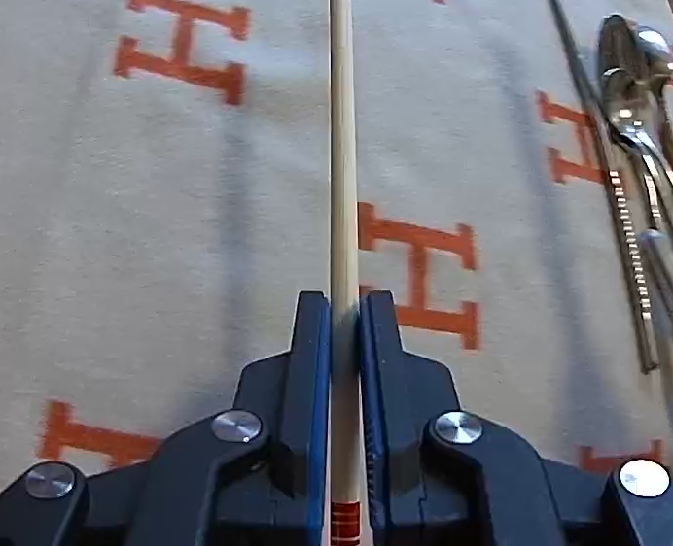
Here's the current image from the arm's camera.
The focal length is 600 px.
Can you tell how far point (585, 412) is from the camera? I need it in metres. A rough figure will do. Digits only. 0.21
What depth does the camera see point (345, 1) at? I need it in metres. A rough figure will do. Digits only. 0.15
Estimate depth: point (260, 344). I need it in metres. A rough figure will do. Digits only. 0.17
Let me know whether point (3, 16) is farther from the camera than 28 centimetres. No.
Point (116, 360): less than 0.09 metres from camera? No.
